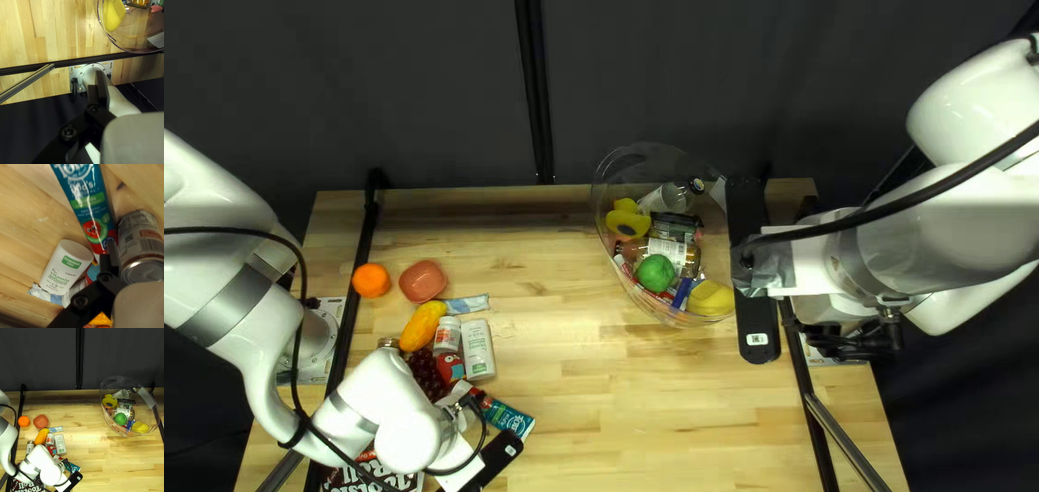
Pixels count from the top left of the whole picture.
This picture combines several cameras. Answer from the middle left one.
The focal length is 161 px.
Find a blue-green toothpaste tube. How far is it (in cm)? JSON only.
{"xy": [87, 203], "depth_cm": 17.2}
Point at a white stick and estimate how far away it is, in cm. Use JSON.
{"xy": [66, 268], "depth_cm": 24.0}
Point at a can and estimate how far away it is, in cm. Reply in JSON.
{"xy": [145, 235], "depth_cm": 16.8}
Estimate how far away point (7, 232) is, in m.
0.242
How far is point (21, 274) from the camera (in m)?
0.312
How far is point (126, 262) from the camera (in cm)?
15.3
